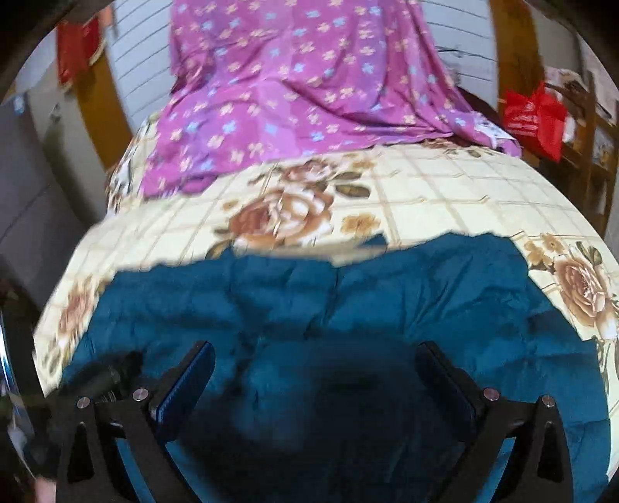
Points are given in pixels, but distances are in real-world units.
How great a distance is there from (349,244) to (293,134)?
1.734 ft

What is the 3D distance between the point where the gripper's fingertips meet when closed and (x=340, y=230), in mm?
217

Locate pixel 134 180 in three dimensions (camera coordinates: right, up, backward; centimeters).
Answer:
(-68.6, 36.2, -67.9)

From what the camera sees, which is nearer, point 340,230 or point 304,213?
point 340,230

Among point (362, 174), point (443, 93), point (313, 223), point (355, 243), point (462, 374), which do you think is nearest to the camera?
point (462, 374)

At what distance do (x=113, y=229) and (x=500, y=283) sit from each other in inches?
32.79

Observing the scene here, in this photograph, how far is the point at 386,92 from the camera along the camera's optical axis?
0.629 m

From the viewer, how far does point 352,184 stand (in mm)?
403

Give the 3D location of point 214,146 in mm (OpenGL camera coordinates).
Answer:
(-264, 348, -544)

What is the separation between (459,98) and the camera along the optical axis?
51.8cm

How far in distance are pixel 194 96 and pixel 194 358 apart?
0.836 meters

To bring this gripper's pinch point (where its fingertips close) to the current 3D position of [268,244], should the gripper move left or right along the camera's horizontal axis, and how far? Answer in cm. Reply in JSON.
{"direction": "left", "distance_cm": 6.1}

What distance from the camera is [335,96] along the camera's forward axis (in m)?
0.640

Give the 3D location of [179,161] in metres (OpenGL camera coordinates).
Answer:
(-0.378, 0.322, -0.549)

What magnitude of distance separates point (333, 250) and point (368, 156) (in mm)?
328

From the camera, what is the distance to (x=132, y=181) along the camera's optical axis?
0.679 m

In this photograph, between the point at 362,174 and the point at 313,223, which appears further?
the point at 362,174

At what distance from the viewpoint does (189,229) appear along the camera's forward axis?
404 millimetres

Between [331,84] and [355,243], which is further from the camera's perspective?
[331,84]

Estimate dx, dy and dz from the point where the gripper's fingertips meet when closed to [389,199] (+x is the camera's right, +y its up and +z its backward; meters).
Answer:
(0.121, 0.155, -0.224)

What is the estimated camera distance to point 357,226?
12.53 inches

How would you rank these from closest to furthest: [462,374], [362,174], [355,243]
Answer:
[462,374]
[355,243]
[362,174]

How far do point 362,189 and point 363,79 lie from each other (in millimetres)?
553

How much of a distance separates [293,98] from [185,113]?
1.151ft

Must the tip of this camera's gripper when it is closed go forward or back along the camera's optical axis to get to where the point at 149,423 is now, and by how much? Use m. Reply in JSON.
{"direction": "back", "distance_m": 0.081}

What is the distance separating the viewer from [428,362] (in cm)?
8.9

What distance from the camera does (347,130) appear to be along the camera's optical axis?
0.685 metres
